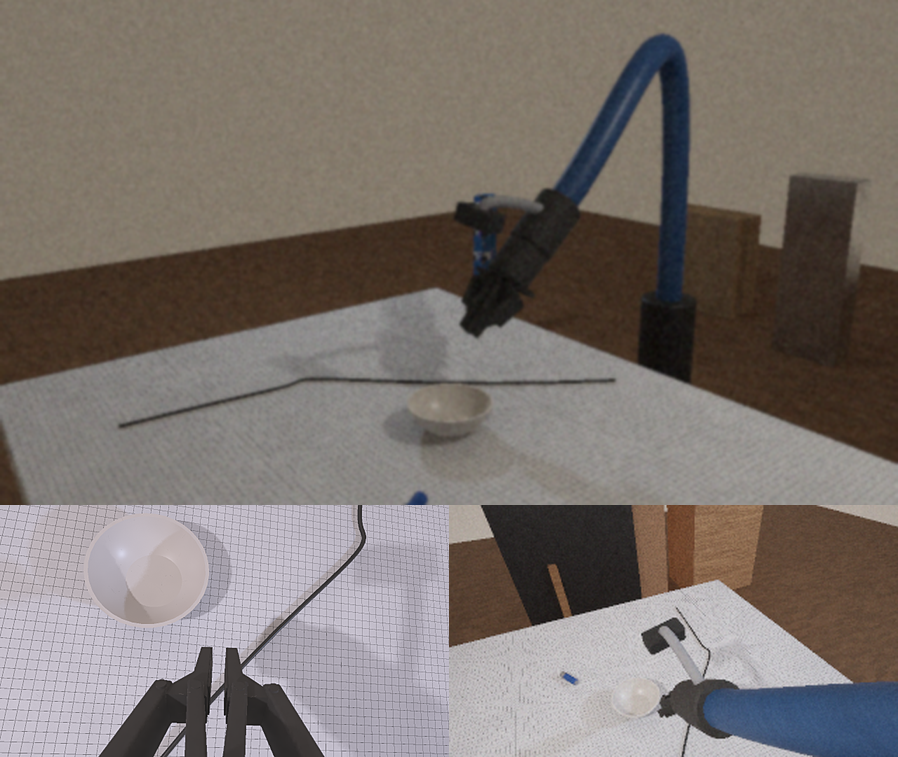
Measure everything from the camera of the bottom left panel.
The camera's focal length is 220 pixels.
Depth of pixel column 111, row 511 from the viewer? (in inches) about 8.5 inches
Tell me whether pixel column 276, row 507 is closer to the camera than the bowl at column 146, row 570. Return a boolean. false
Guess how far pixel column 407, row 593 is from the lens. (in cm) about 25.0 centimeters
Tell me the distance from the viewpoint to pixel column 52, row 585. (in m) about 0.198 meters
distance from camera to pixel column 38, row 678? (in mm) about 186 millimeters
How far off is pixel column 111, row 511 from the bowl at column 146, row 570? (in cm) about 6.9 centimeters
